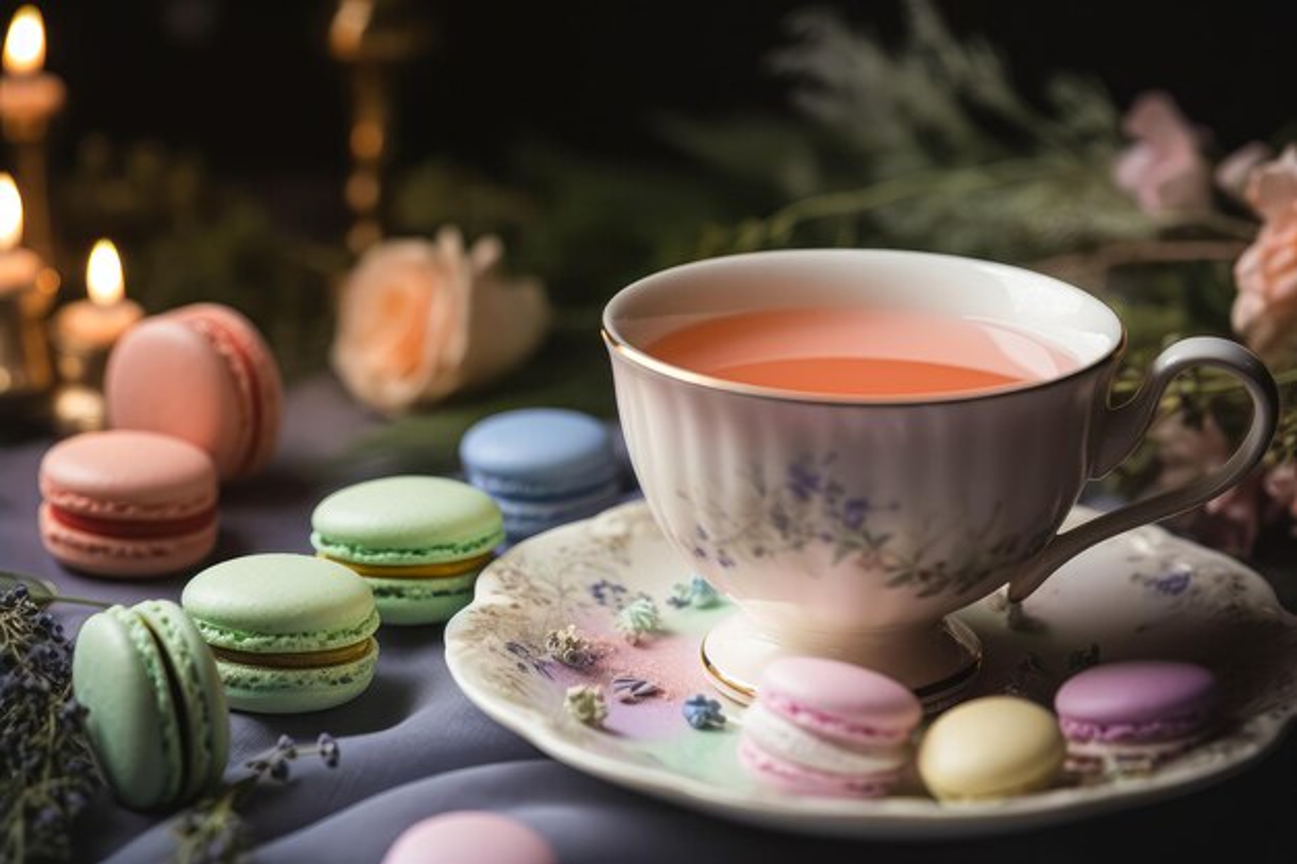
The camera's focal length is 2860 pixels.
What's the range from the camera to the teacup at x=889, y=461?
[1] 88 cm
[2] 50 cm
[2]
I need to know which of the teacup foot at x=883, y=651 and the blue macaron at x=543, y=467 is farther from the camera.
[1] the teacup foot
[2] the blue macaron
[2]
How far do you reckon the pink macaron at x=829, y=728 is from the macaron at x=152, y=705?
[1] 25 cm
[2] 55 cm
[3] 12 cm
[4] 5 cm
[3]
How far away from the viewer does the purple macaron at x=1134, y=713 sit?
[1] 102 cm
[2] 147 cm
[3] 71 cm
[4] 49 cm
[4]
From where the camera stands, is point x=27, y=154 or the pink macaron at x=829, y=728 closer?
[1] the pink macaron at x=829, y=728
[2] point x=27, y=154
[1]
